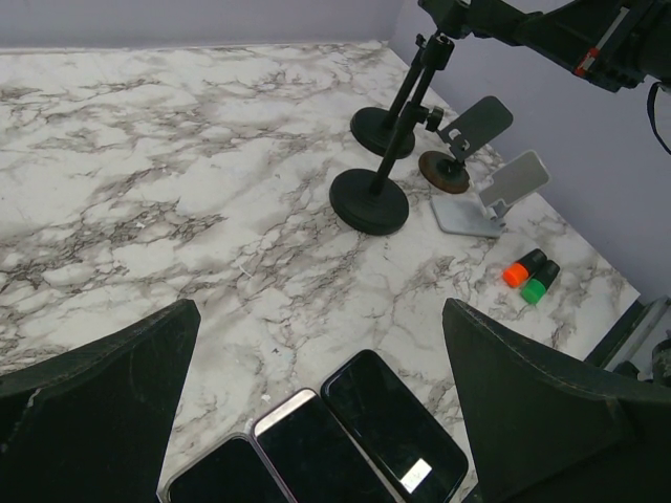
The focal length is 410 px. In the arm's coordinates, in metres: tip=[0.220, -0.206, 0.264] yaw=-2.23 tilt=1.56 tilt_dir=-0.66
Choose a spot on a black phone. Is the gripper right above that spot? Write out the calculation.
Black phone: pixel (232, 474)
Where the gripper would land: (228, 461)
Error right in the picture ≈ 0.005 m
Error up in the picture ≈ -0.008 m
Picture right, in the arm's axes = (cos(yaw), sin(yaw)) = (cos(-2.23), sin(-2.23)) = (-0.612, -0.790)
Picture up, in the arm's axes = (-sin(yaw), cos(yaw)) = (0.790, -0.612)
Move = error right × picture right + error up × picture up = 0.005 × (-0.612, -0.790) + (-0.008) × (0.790, -0.612) = (-0.009, 0.001) m
Goal = tip + move = (0.220, -0.206) + (-0.009, 0.001) = (0.211, -0.205) m
Distance to move = √((-0.009)² + 0.001²) = 0.009 m
Lined up (within 0.02 m)? 0.009 < 0.02, so yes
